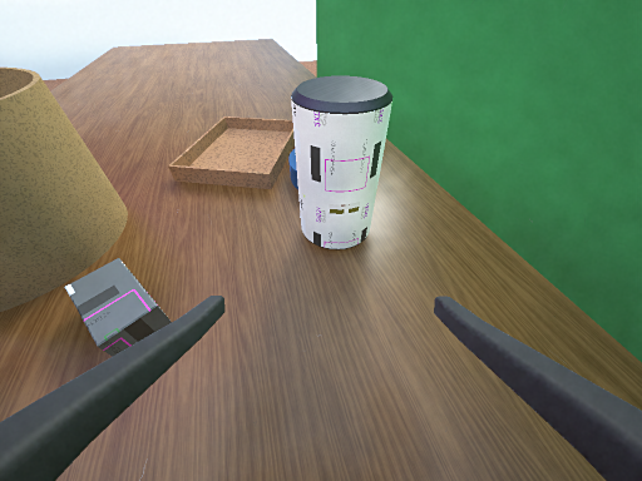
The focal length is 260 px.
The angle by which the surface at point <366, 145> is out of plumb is 0 degrees.
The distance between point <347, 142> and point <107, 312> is 184 millimeters.
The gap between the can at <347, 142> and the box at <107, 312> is 122 millimeters.
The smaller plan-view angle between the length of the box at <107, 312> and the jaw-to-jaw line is 40 degrees.
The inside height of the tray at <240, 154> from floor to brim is 17 millimeters.
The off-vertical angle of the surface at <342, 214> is 0 degrees.
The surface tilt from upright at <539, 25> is 0 degrees.
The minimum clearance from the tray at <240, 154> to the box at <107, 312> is 138 millimeters.
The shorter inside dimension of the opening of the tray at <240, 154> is 115 millimeters.
